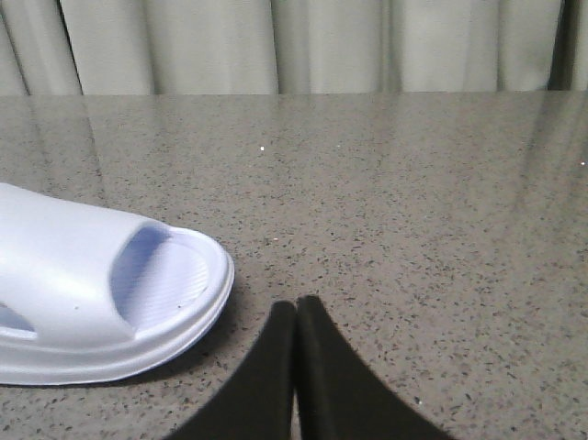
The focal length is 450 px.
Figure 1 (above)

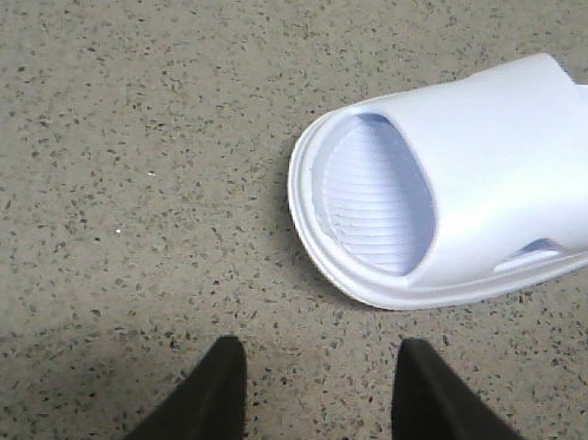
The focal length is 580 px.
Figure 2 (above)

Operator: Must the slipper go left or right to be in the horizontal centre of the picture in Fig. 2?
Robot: Left.
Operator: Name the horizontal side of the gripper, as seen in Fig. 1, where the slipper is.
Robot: Left.
